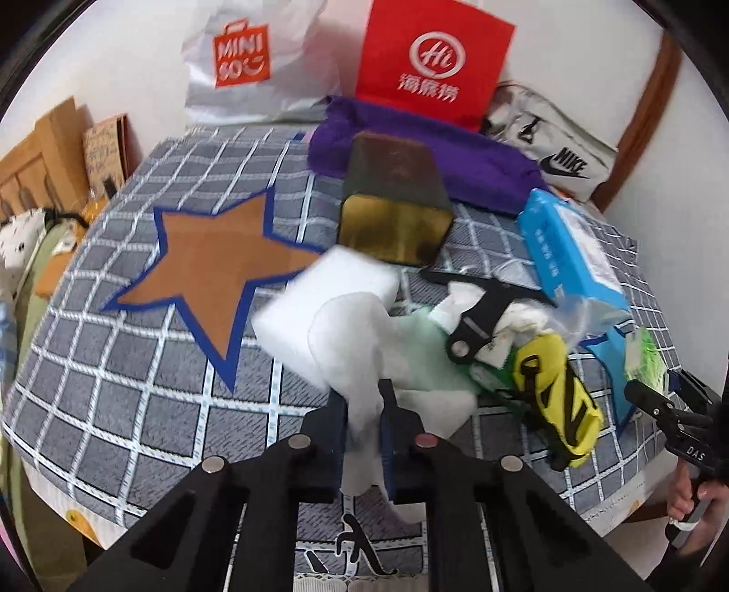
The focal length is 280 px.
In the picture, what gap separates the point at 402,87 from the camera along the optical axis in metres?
0.335

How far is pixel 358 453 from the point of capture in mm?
110

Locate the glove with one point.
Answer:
[350,332]

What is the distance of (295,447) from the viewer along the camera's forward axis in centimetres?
7.4

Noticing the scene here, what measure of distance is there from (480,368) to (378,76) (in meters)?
0.443

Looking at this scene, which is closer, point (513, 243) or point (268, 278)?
point (268, 278)

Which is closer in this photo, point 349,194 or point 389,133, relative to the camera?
point 349,194

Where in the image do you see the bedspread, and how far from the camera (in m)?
(136, 364), 0.139 m

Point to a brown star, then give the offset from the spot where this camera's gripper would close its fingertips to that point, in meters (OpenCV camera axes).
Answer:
(214, 260), offset (-0.112, -0.079, 0.063)

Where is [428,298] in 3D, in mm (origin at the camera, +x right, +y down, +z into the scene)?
(52, -14, 210)

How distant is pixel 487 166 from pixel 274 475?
0.480m

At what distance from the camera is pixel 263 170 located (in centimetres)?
26.7

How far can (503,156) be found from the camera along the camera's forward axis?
385 millimetres

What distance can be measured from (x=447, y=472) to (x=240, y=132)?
17.23 inches

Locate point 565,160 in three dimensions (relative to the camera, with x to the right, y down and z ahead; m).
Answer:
(0.404, -0.306, 0.373)

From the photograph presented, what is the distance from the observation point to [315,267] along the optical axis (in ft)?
0.553

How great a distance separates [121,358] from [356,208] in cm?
19.3

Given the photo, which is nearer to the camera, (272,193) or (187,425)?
(187,425)

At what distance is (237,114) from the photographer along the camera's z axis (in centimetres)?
30.9

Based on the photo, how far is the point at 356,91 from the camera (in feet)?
1.153
